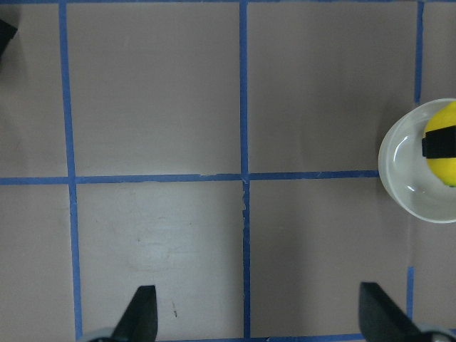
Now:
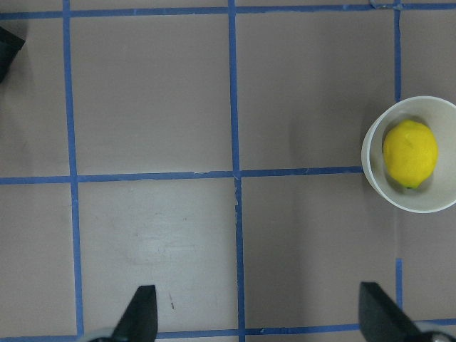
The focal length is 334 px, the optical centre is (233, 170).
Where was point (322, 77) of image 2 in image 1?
[338, 75]
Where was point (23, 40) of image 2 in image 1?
[15, 28]
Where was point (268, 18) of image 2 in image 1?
[282, 10]
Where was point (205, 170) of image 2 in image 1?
[212, 173]
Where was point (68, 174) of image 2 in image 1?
[65, 175]
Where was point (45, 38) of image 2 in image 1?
[40, 28]
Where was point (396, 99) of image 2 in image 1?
[416, 100]
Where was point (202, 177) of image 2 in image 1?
[208, 180]
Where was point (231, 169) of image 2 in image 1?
[239, 171]
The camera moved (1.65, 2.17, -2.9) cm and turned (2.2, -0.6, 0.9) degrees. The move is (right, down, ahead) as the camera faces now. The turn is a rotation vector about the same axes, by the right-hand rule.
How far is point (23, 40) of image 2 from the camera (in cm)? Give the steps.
In image 1: (15, 28)
Lens distortion: small
With the camera's turn undone = (15, 28) rotated by (-2.2, 0.6, -0.9) degrees = (21, 47)
Disparity in y = 47 − 40 = 7 px, too small to triangulate
Depth ≈ 47.4 cm
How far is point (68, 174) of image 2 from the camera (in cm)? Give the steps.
In image 1: (65, 175)
Lens distortion: small
With the camera's turn undone = (65, 175) rotated by (-2.2, 0.6, -0.9) degrees = (69, 190)
Disparity in y = 190 − 174 = 16 px
Pixels from centre = 190 − 170 = 20 px
Depth = (focal length × move down − pixels from centre × move ahead) ÷ disparity = (334 × 2.17 − 20 × (-2.9)) ÷ 16 = (724.78 − (-58)) ÷ 16 = 782.78 ÷ 16 = 48.9 cm
